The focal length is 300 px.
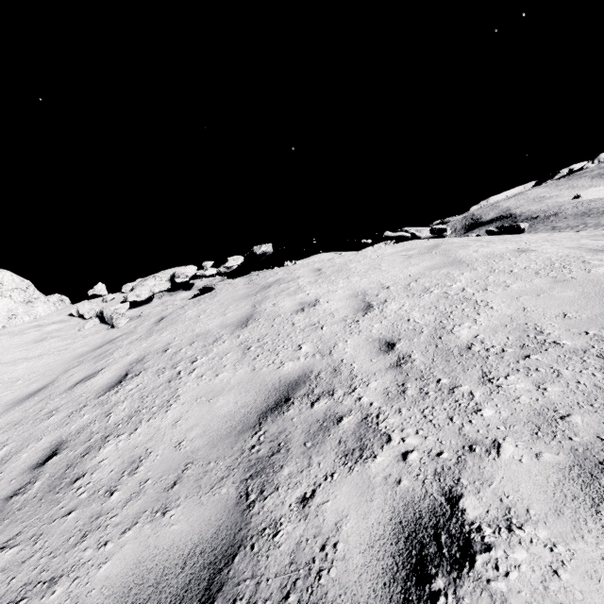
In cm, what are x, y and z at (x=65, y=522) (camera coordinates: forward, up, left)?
(244, -178, 191)

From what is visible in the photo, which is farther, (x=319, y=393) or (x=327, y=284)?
(x=327, y=284)

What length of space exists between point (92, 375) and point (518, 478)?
6.20 metres

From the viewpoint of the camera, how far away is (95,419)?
3924 millimetres

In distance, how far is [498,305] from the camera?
147 inches

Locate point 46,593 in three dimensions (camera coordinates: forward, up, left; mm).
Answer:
(1840, -1774, 1555)

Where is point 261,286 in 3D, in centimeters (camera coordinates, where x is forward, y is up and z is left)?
(734, 38, 97)

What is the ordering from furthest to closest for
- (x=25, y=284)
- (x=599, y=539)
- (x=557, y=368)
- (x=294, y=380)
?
(x=25, y=284) → (x=294, y=380) → (x=557, y=368) → (x=599, y=539)

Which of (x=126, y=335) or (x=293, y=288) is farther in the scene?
(x=126, y=335)

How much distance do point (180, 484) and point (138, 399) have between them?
2056 mm

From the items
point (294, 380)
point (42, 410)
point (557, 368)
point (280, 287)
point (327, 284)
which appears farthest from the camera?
point (280, 287)

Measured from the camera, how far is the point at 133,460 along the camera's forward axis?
2986mm

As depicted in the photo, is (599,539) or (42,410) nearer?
(599,539)

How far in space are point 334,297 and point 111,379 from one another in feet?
13.1

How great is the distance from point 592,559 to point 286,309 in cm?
461

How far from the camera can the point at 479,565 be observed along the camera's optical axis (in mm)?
1271

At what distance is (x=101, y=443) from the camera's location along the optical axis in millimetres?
3410

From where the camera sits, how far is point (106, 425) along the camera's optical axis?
372 cm

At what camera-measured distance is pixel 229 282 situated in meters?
11.7

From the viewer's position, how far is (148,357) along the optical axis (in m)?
5.35

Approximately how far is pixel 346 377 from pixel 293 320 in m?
1.91

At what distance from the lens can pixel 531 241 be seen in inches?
277

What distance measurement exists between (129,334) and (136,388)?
10.9ft
